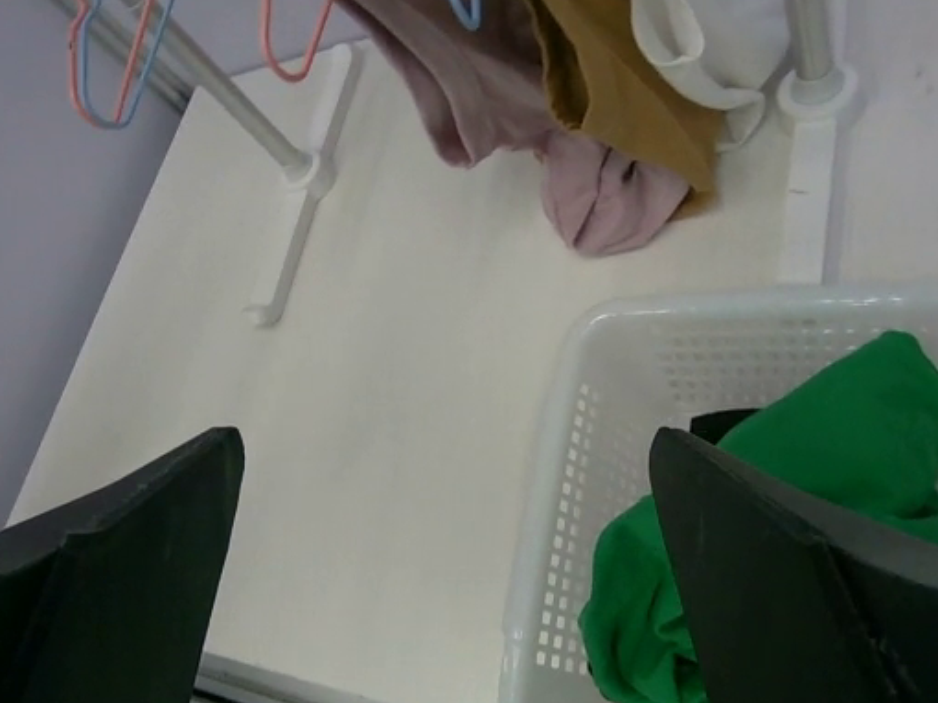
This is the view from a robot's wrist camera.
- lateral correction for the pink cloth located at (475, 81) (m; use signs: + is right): 0.02
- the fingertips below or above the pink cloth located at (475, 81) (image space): below
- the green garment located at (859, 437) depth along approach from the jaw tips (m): 0.10
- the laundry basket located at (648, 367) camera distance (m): 0.46
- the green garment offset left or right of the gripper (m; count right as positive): 0.19
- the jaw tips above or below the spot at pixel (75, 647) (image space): above
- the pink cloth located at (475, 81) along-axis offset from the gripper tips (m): 0.36
